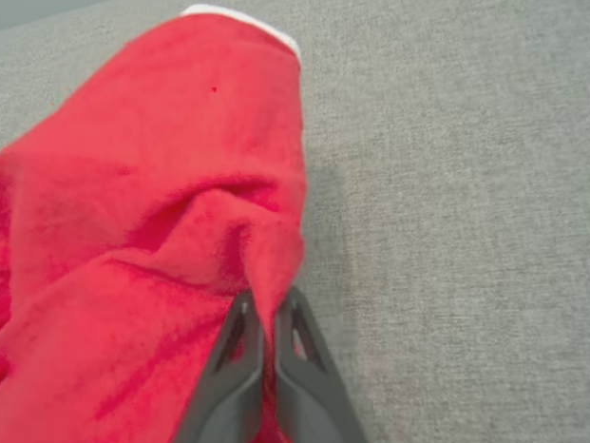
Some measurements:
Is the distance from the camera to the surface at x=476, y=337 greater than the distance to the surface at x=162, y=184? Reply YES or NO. YES
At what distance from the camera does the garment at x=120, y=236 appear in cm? 10.4
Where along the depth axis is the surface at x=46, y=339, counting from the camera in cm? 10.2
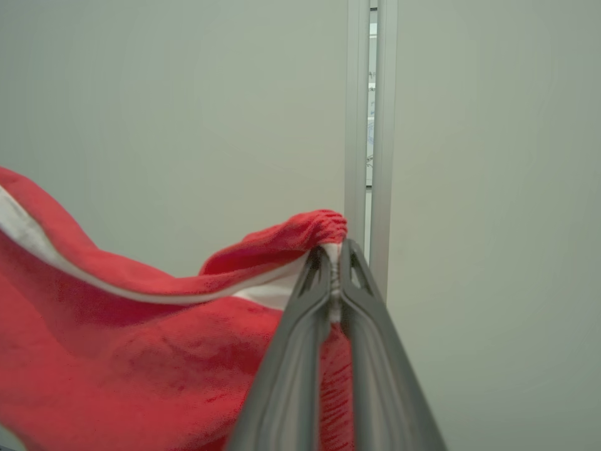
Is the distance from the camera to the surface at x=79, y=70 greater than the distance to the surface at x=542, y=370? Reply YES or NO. YES
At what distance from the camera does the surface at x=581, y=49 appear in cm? 43.4
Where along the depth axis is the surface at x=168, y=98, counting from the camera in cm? 61.6
